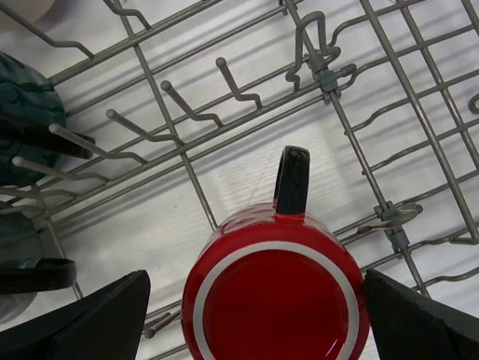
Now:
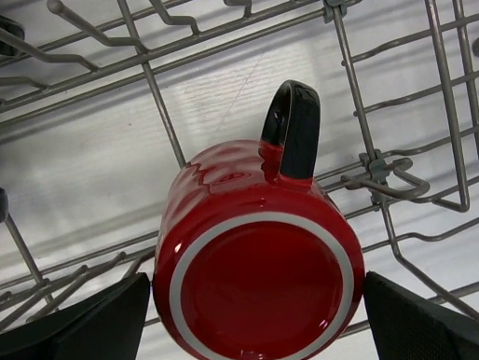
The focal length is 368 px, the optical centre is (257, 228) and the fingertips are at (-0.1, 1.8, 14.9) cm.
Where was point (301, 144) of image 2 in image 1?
[292, 187]
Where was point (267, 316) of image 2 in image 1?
[281, 339]
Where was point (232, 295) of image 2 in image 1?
[248, 318]
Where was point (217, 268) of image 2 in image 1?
[233, 293]
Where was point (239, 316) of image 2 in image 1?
[256, 339]
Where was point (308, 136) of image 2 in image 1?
[298, 180]
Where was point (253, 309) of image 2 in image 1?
[267, 332]
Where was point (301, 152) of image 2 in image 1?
[293, 193]
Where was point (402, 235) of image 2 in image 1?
[429, 280]
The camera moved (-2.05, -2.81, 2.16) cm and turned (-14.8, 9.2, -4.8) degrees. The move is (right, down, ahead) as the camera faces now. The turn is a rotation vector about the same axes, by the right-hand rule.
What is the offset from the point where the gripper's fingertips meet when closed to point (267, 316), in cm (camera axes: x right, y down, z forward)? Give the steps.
In image 1: (281, 339)
Lens distortion: small
Without the rotation = (281, 339) rotated by (14.8, -9.2, 4.8) degrees = (217, 240)
Parallax in y = 240 - 316 = -76 px
Pixels from centre = 240 - 228 = 12 px
Depth = (focal length × move down - pixels from centre × move ahead) / parallax = (368 × (-2.81) - 12 × 2.16) / (-76) = (-1034.08 - 25.92) / (-76) = -1060 / (-76) = 13.9 cm
Right of the camera = (x - centre x) × depth / focal length = (267 - 257) × 13.9 / 368 = 0.4 cm
Down from the camera = (y - centre y) × depth / focal length = (316 - 228) × 13.9 / 368 = 3.3 cm
Offset = (right, down, depth) - fingertips = (0.4, 3.3, 13.9) - (-0.1, 1.8, 14.9) = (0.5, 1.5, -1.0) cm
Between the fingers? yes
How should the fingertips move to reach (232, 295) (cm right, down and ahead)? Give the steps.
In image 1: (248, 318)
Lens distortion: small
Without the rotation = (248, 318) rotated by (14.8, -9.2, 4.8) degrees = (185, 218)
Parallax in y = 218 - 295 = -77 px
Pixels from centre = 218 - 228 = -10 px
Depth = (focal length × move down - pixels from centre × move ahead) / parallax = (368 × (-2.81) - (-10) × 2.16) / (-77) = (-1034.08 - (-21.6)) / (-77) = -1012.48 / (-77) = 13.1 cm
Right of the camera = (x - centre x) × depth / focal length = (232 - 257) × 13.1 / 368 = -0.9 cm
Down from the camera = (y - centre y) × depth / focal length = (295 - 228) × 13.1 / 368 = 2.4 cm
Offset = (right, down, depth) - fingertips = (-0.9, 2.4, 13.1) - (-0.1, 1.8, 14.9) = (-0.8, 0.6, -1.8) cm
Between the fingers? maybe
